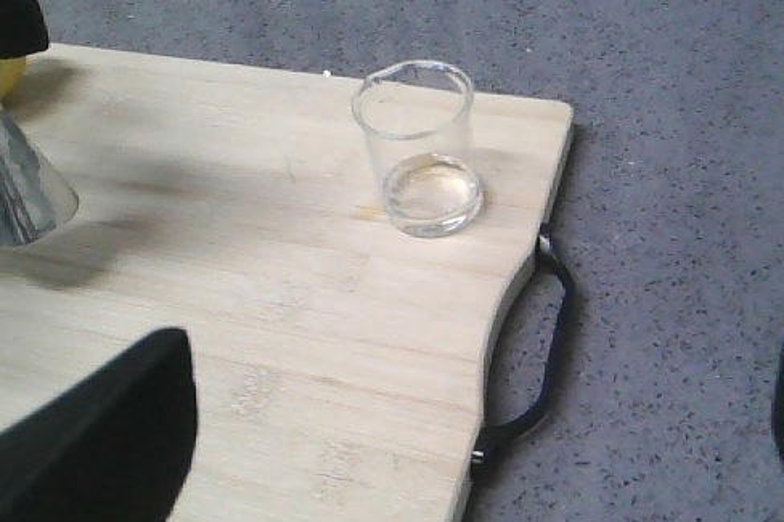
the black handle at (x=494, y=440) forward offset from fingertips along the approach axis (inches): 4.7
the jigger at (x=23, y=196) lateral side vs the fingertips: left
approach-axis distance from the jaw tips to the jigger at (x=23, y=196) (inches): 7.3
Image vertical correction to aim the jaws at the black handle at (x=494, y=440): down
